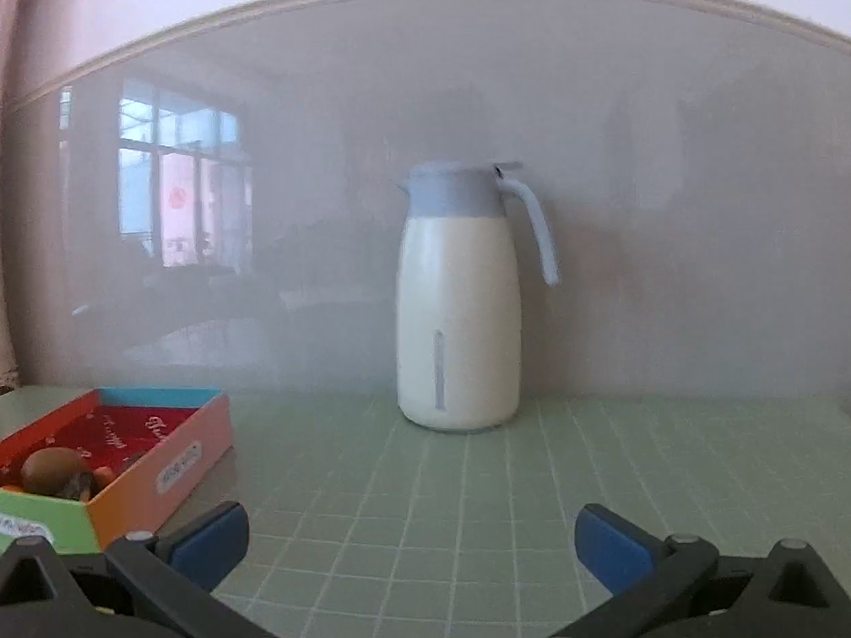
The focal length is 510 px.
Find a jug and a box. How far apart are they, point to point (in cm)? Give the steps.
Jug: at (457, 299), depth ~ 46.7 cm
Box: at (129, 424), depth ~ 48.0 cm
Offset across the image ~ 36.7 cm
Depth offset = 48.0 - 46.7 = 1.3 cm
Total distance = sqrt(offset across the image**2 + depth offset**2) = sqrt(36.7**2 + 1.3**2) = 36.7 cm
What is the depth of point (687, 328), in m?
0.550
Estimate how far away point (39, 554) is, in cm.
7.0
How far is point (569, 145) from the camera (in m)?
0.518
